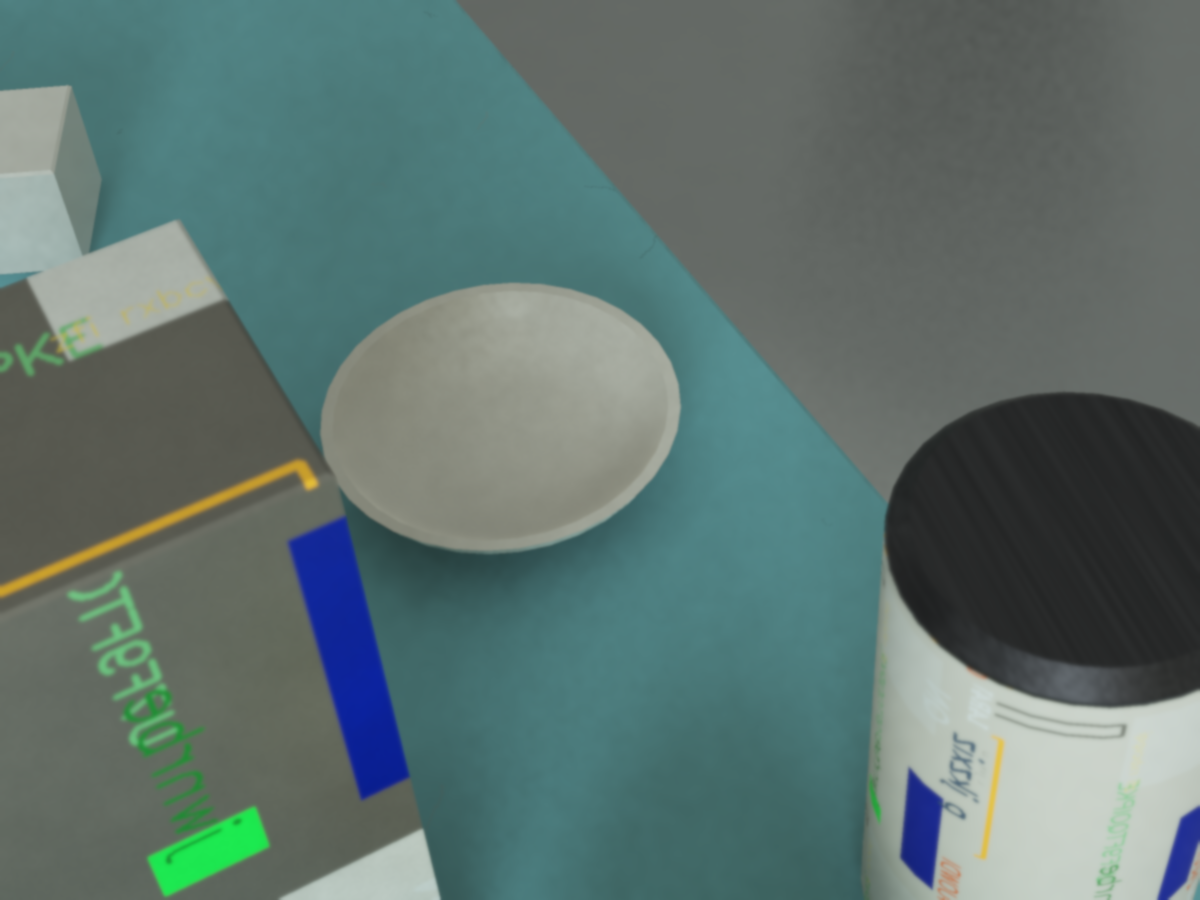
In camera coordinates, the bowl at column 500, row 417 has a depth of 20.4 inches.
From the camera's viewpoint, the closer of the point at column 478, row 236 and the point at column 246, row 651 is the point at column 246, row 651.
Seen from the camera, the point at column 1186, row 593 lies at a depth of 12.7 inches.
The segment joining the bowl at column 500, row 417 and the point at column 229, row 372 has a length of 8.5 inches.
Between the point at column 1061, row 522 and the point at column 478, row 529, the nearer to the camera turns out to be the point at column 1061, row 522.
